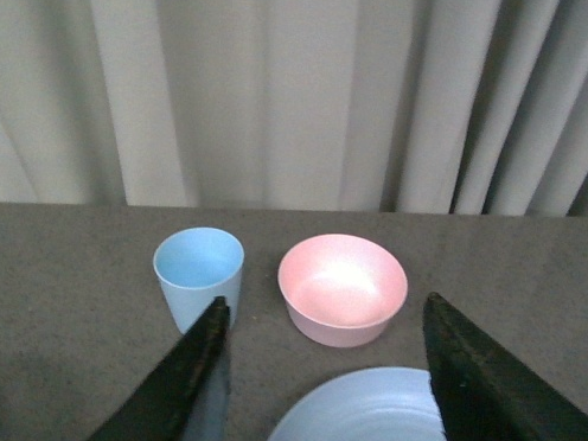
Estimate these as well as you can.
[request] The spot at pixel column 2, row 395 vs the spot at pixel column 448, row 349: how much deeper into the scene is the first (millimetres)? A rough figure will do.
[reply] 296 mm
[request] whats closer to the camera the spot at pixel column 146, row 395 or the spot at pixel column 343, row 427
[reply] The spot at pixel column 146, row 395
[request] Do you think the spot at pixel column 362, row 204 or the spot at pixel column 210, row 395 is closer to the camera?
[reply] The spot at pixel column 210, row 395
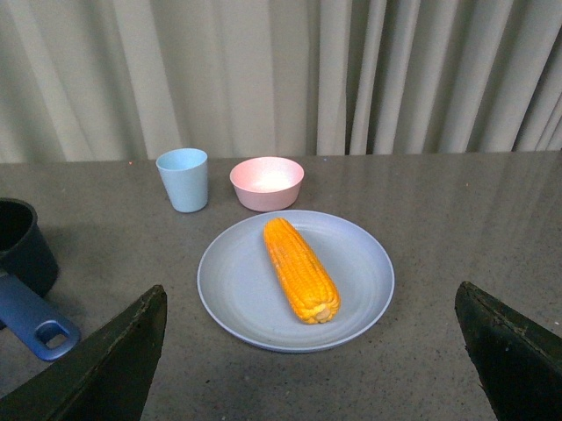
[request] The spot at pixel column 7, row 104 vs the spot at pixel column 176, row 221: how much deeper into the scene is the first (millimetres)? A rough figure will do.
[reply] 134 mm
[request] whats closer to the camera the spot at pixel column 406, row 243 or the spot at pixel column 508, row 387
[reply] The spot at pixel column 508, row 387
[request] Do you think the spot at pixel column 107, row 174 or the spot at pixel column 289, row 406 is closer to the camera?
[reply] The spot at pixel column 289, row 406
